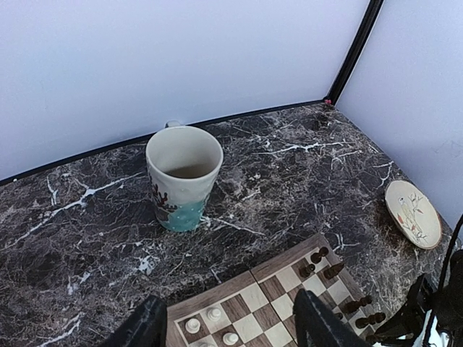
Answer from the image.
Operator: Determine whether the dark pawn at (378, 317) is within 40 cm of the end-effector fingertips.
Robot: yep
Operator: Should the hand be moved left or right to match up with the cup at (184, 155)?
Robot: left
Operator: To get my fingers lined up with the board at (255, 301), which way and how far do I move sideways? Answer in centimetres. Count right as positive.
Robot: 3.5
Operator: What is the projected distance from the fingertips to the board along the approach direction? Answer in centimetres.
Robot: 13.9
